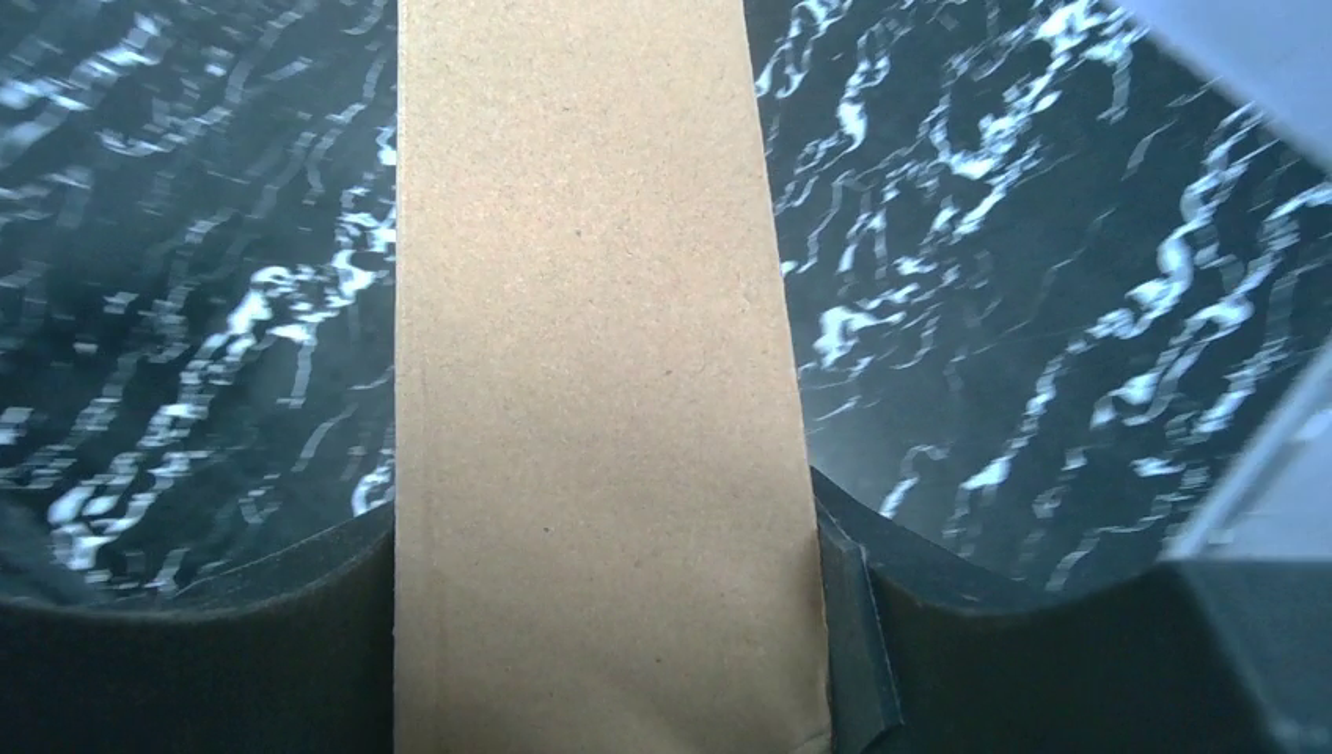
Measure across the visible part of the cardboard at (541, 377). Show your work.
Real size: about 5.7 cm
Edge pixels: (398, 377), (794, 377)
Apparent size = 794 - 398 = 396 px
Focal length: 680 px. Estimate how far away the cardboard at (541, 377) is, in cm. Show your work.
Depth = focal length * real size / apparent size = 680 * 5.7 / 396 = 9.8 cm
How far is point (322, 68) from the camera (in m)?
0.445
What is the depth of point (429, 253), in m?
0.100
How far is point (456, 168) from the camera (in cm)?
10.4
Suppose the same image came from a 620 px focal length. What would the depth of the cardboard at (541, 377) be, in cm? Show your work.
Depth = focal length * real size / apparent size = 620 * 5.7 / 396 = 8.9 cm
